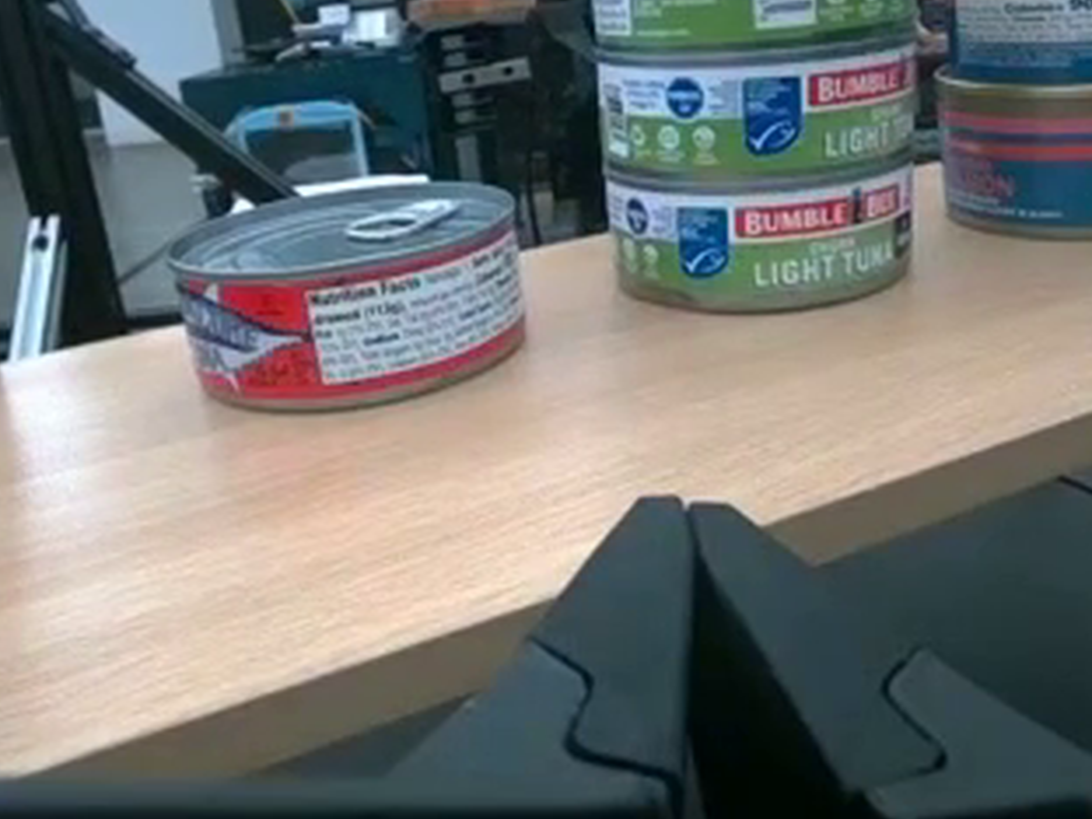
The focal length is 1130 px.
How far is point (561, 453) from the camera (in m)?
0.220
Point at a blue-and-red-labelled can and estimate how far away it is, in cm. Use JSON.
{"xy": [1083, 162], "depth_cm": 31.2}
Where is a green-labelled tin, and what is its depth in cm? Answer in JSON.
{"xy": [771, 243], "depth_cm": 28.0}
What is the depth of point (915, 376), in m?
0.239
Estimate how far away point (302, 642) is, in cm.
16.7
